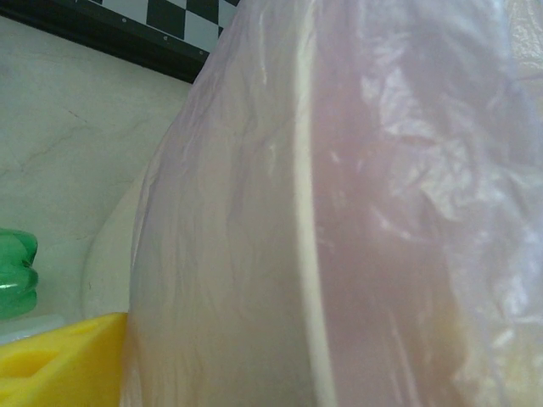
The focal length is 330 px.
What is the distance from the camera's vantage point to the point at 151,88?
0.357 m

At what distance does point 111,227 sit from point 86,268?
0.040 m

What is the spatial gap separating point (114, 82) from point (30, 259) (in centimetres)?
19.3

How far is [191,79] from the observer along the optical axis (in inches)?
14.90

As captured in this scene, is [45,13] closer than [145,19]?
Yes

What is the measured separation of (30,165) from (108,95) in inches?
3.95

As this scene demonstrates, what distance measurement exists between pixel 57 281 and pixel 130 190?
9.8 centimetres

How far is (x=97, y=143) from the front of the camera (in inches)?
12.23

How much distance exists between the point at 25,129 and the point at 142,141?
97 mm

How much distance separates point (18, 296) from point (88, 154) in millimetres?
137

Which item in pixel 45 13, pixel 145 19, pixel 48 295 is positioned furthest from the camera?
pixel 145 19

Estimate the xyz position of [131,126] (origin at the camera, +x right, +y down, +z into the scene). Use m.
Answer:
(-0.137, -0.078, 0.334)

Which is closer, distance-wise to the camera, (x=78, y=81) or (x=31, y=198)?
(x=31, y=198)

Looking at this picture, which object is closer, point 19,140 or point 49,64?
point 19,140

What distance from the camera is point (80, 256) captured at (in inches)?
11.11

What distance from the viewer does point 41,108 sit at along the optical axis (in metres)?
0.289

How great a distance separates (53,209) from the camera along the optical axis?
0.911 feet

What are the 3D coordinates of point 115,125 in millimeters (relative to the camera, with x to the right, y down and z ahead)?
(-148, -77, 325)

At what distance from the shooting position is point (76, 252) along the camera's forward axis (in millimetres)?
281

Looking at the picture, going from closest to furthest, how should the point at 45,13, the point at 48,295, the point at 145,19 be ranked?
the point at 48,295
the point at 45,13
the point at 145,19

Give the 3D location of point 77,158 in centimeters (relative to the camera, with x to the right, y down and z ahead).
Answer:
(-17.0, -4.1, 29.8)

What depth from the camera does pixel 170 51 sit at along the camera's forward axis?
0.339 meters

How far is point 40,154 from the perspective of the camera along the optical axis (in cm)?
28.1
